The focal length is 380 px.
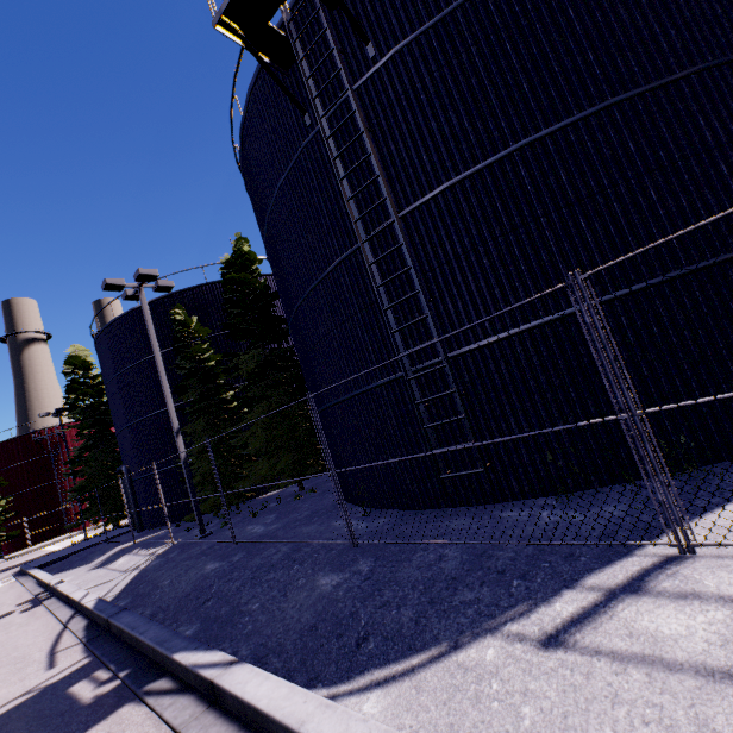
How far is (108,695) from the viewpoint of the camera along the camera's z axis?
5151 millimetres

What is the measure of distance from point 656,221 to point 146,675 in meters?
10.1

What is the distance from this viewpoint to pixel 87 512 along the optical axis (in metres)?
27.4

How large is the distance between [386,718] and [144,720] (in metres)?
2.92

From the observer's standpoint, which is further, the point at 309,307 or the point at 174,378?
the point at 174,378

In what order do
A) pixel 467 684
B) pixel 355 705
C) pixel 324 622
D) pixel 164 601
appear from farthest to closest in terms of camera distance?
pixel 164 601
pixel 324 622
pixel 355 705
pixel 467 684

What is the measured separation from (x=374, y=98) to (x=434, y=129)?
170cm

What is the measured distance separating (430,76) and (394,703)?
970cm

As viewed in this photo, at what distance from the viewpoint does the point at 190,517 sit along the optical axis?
56.2ft

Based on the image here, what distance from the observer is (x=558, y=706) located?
118 inches

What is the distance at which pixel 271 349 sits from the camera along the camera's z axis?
18.1 m

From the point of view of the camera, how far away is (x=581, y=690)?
304 centimetres

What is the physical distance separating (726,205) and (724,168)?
61cm

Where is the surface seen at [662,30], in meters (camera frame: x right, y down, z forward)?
(4.97, -5.66, 6.35)

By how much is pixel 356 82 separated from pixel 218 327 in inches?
628

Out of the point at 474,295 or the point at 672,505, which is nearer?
the point at 672,505

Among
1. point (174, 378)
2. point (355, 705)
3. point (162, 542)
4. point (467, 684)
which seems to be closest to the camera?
point (467, 684)

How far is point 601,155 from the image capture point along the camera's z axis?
252 inches

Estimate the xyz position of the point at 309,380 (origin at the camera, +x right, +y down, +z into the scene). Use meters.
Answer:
(-1.82, 0.43, 12.26)

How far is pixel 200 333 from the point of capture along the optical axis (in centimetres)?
1955

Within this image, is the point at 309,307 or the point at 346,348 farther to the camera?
the point at 309,307

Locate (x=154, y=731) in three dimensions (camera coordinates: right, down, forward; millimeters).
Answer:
(-2268, 3892, 4100)

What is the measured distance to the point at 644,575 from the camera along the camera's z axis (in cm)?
383
